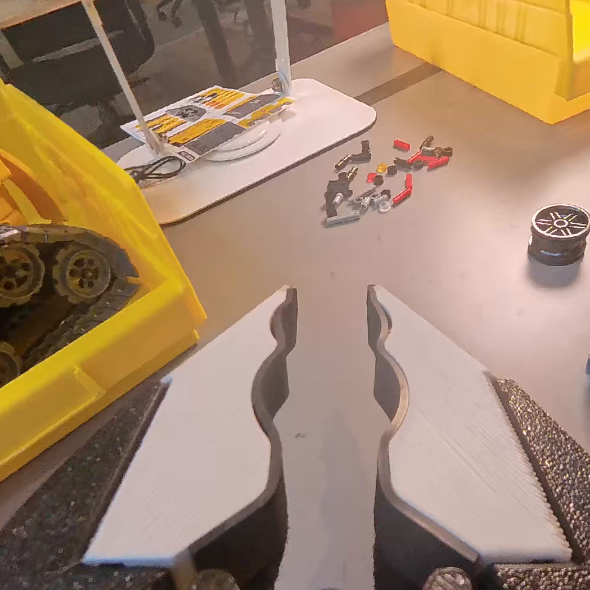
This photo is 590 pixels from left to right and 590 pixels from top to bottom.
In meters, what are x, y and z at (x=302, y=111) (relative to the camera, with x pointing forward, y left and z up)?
(0.464, -0.012, 0.177)

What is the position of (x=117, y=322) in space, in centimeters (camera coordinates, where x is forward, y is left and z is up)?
(22.7, 8.3, -1.5)

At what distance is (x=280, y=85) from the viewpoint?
475 millimetres

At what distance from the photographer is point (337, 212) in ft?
1.080

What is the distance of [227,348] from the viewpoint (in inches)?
4.23

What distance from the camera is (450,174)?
33.2cm

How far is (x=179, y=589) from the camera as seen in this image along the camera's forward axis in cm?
6.1

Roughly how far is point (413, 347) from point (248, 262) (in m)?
0.228

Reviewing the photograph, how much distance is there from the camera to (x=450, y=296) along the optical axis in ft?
0.817

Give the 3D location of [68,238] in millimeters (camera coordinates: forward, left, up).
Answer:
(290, 131, 31)

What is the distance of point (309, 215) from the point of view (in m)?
0.342

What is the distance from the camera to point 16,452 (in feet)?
0.710

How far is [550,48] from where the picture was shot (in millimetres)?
304
